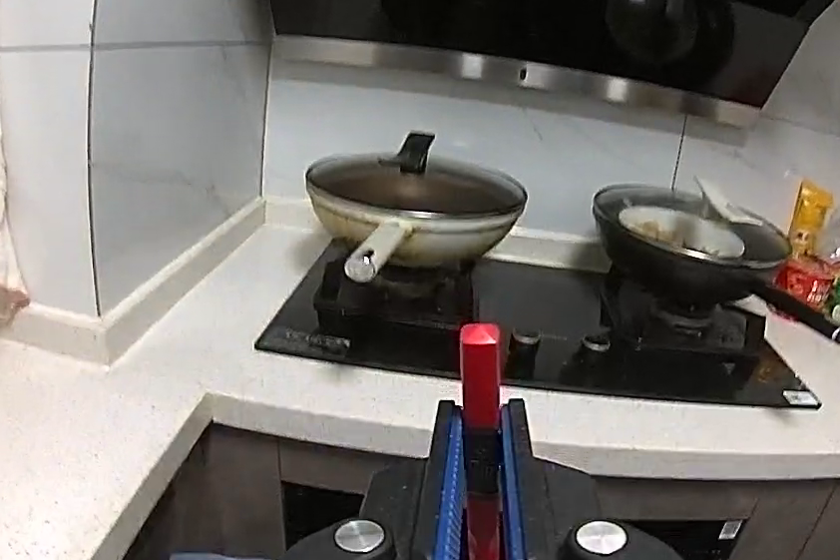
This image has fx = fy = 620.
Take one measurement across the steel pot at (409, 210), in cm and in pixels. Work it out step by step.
Physical span ≈ 17.1 cm
Edges: (403, 145), (438, 265)
Span in the image = √((438 - 403)² + (265 - 145)²) = 125 px
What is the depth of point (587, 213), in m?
1.159
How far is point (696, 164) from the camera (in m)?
1.125
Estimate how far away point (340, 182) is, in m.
0.830
